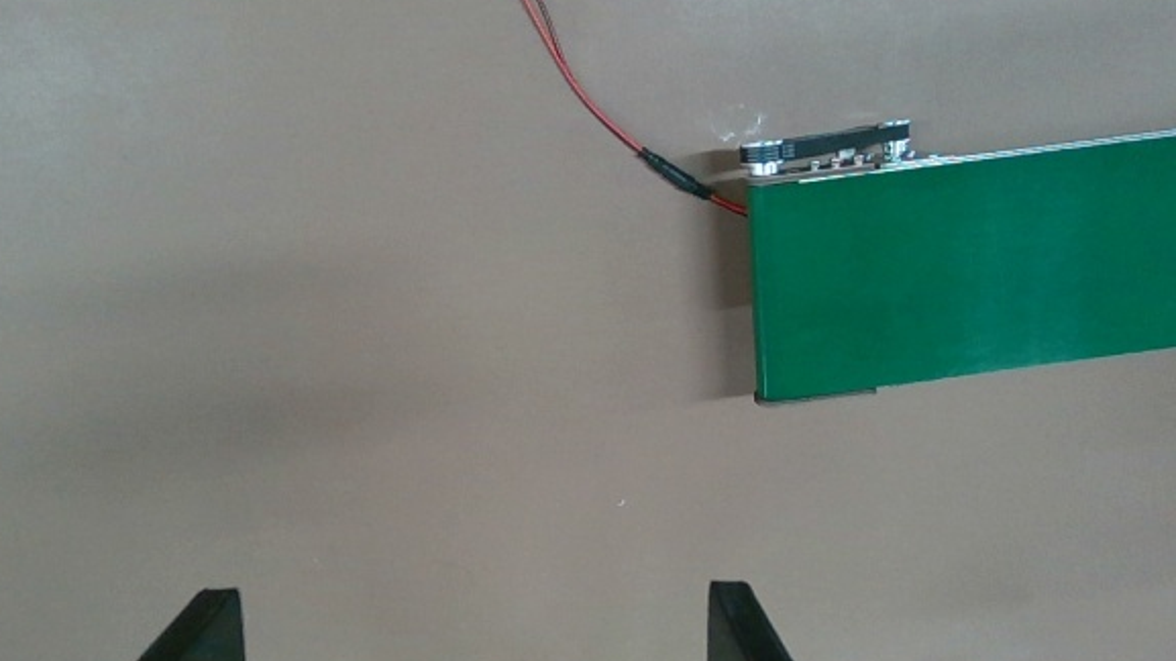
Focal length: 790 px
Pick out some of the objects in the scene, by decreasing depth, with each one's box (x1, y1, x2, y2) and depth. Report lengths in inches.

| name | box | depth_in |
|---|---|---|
| small circuit board | [740, 120, 915, 177] | 20.7 |
| green rectangular panel | [748, 131, 1176, 402] | 20.5 |

